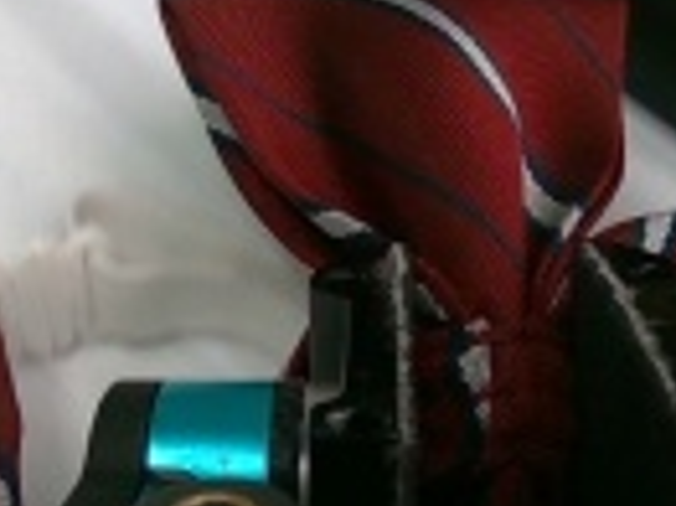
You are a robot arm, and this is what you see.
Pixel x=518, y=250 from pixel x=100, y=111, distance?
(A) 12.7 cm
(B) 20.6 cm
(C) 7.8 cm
(C) 7.8 cm
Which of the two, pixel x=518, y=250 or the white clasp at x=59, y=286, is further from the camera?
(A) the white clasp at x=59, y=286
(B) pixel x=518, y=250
(A) the white clasp at x=59, y=286
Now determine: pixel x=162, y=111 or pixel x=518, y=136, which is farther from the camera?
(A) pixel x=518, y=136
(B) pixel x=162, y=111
(B) pixel x=162, y=111
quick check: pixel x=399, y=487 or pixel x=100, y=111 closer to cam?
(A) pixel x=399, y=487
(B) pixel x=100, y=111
(A) pixel x=399, y=487
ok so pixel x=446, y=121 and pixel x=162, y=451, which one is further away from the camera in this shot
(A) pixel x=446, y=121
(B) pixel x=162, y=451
(A) pixel x=446, y=121
